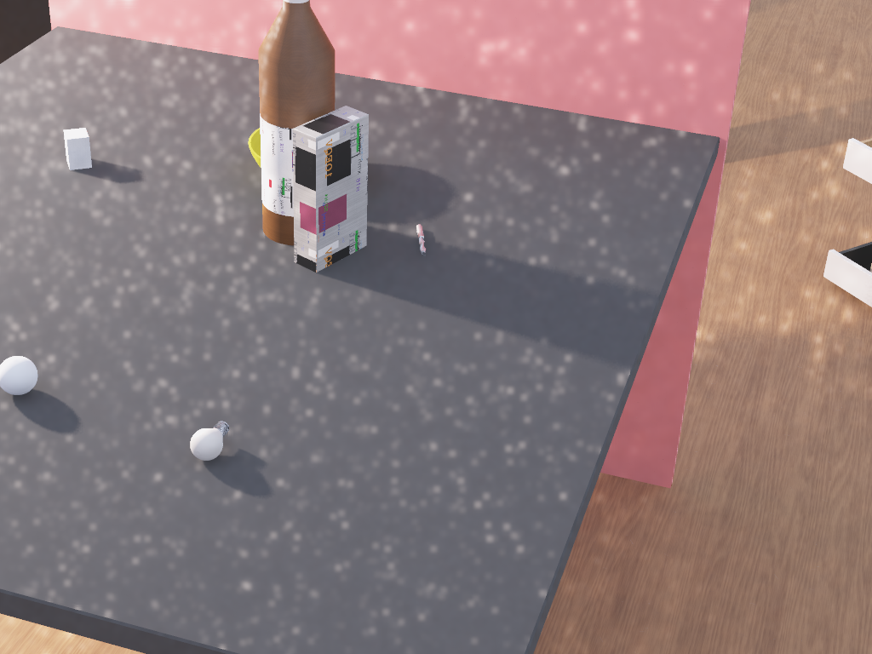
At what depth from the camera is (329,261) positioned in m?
1.741

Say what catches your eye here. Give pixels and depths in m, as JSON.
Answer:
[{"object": "block", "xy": [77, 148], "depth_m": 1.914}, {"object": "box", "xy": [330, 187], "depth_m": 1.691}]

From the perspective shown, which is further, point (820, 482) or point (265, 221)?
point (820, 482)

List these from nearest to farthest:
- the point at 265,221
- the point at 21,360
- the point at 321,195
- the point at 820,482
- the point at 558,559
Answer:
the point at 558,559 → the point at 21,360 → the point at 321,195 → the point at 265,221 → the point at 820,482

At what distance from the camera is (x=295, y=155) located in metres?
1.669

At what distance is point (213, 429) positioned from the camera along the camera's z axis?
1419mm

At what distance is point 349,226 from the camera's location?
1.747m

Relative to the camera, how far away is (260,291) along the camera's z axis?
1.690 meters

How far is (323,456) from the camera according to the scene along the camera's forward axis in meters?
1.437

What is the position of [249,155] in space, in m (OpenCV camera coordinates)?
(-0.252, -0.231, 1.985)

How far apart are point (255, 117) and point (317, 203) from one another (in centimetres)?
44.9

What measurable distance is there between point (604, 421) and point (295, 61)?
537mm

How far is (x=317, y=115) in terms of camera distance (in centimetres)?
169.9

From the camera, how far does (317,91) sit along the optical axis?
168.3cm

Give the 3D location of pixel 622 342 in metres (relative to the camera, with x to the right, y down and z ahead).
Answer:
(0.206, 0.017, 1.630)

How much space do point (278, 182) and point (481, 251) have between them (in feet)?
0.848

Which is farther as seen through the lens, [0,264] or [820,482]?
[820,482]

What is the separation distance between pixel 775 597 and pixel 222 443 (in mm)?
1119
